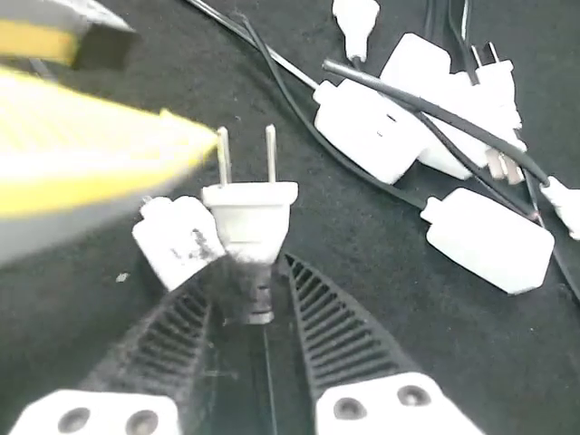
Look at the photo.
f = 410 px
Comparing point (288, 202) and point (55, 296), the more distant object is point (55, 296).
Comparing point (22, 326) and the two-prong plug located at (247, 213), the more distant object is point (22, 326).
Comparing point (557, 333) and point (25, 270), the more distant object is point (557, 333).
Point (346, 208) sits 8 inches from the camera.
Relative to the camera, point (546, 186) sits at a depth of 8 inches.
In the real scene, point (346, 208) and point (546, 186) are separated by 4 inches, point to point.
